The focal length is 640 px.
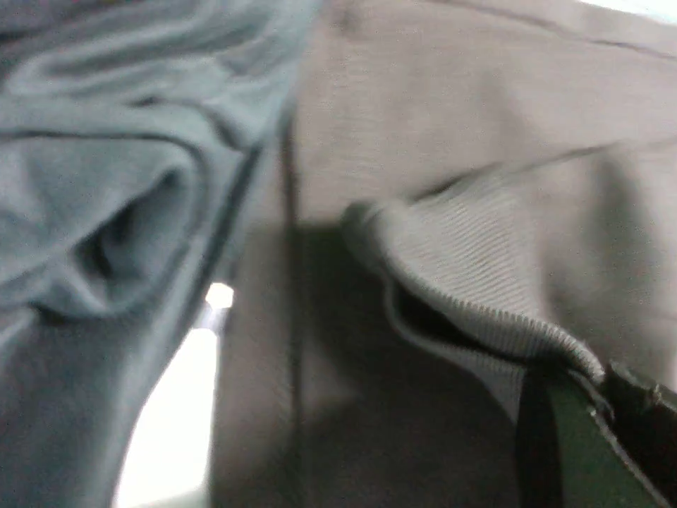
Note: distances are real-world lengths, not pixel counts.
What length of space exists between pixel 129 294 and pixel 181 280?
0.033 feet

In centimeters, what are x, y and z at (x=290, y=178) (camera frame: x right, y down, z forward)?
(-1.1, -1.8, 15.3)

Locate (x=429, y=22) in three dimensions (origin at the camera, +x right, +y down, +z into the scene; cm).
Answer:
(2.5, -6.4, 17.6)

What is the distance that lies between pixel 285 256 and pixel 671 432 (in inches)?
3.41

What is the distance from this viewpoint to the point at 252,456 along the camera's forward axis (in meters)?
0.14

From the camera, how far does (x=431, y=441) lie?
0.16m

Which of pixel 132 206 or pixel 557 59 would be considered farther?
pixel 557 59

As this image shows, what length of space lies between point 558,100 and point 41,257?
0.16 metres

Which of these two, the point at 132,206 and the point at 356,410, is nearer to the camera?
the point at 132,206

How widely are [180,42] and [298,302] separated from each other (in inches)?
2.65

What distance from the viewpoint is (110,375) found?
4.36 inches

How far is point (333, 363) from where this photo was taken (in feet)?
0.49

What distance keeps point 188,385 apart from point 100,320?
33mm

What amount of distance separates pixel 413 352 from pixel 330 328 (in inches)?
0.93

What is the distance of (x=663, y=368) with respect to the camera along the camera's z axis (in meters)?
0.19

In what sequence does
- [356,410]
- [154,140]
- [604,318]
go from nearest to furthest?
[154,140], [356,410], [604,318]

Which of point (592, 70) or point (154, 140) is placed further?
point (592, 70)

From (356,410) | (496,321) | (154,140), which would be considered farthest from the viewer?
(356,410)

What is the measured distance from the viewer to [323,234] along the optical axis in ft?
0.51

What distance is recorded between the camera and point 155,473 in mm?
134

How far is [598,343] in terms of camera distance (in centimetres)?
18.5

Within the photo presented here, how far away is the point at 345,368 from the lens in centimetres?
15.2

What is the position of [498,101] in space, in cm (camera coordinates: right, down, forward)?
(4.6, -4.4, 18.5)
